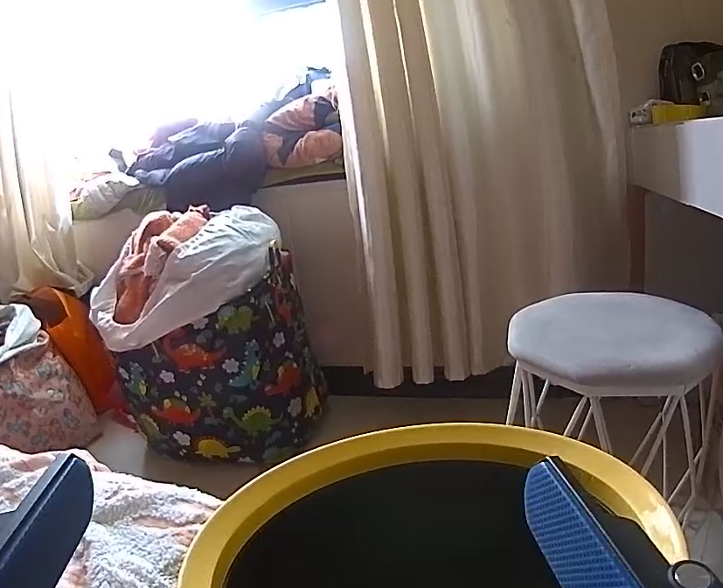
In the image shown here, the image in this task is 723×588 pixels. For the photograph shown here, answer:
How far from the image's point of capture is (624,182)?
1169 mm

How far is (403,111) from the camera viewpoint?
1209mm

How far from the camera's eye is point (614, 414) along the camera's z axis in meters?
1.28

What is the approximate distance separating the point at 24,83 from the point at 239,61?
0.93 metres

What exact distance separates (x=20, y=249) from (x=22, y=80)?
597 millimetres

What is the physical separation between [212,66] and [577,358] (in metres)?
1.94

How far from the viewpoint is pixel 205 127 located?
1601mm

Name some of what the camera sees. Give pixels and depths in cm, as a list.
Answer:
- white stool (620, 352): 66.8 cm
- dinosaur-print laundry basket (226, 378): 118.6 cm

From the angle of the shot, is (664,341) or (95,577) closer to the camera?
(95,577)

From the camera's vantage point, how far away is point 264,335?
48.48 inches

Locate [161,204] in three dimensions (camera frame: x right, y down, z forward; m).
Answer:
(-0.637, -0.293, 1.624)

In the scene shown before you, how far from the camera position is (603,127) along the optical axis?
1125mm

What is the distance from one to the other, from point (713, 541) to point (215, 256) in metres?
1.11

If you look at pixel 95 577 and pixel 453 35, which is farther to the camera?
pixel 453 35

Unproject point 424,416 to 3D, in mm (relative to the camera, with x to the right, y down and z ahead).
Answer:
(173, 329, 1417)

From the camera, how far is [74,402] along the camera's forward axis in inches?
55.96

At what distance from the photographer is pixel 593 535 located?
0.279 feet

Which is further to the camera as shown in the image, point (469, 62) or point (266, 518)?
point (469, 62)
